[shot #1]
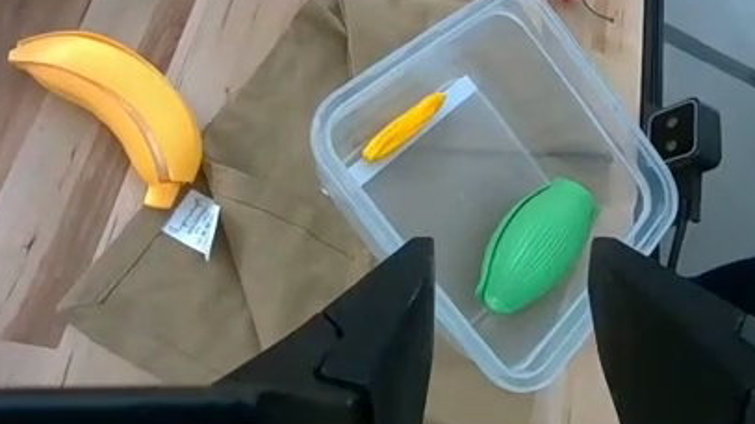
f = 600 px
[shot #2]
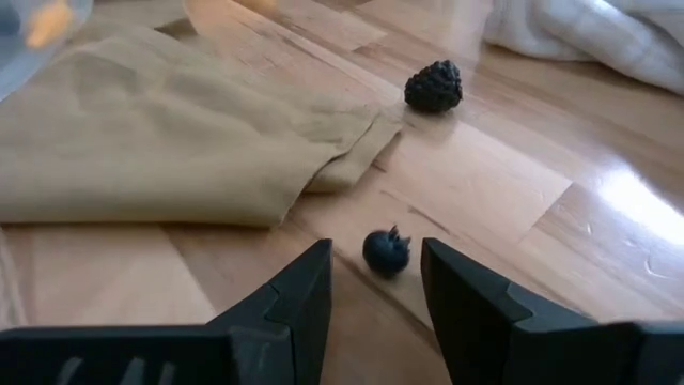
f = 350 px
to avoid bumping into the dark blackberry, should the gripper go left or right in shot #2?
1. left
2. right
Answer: 1
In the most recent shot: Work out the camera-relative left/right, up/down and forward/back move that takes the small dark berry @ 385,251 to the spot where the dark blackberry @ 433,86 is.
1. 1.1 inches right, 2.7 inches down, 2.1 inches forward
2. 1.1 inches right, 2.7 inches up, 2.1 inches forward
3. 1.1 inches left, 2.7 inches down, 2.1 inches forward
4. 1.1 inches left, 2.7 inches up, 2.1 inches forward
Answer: 2
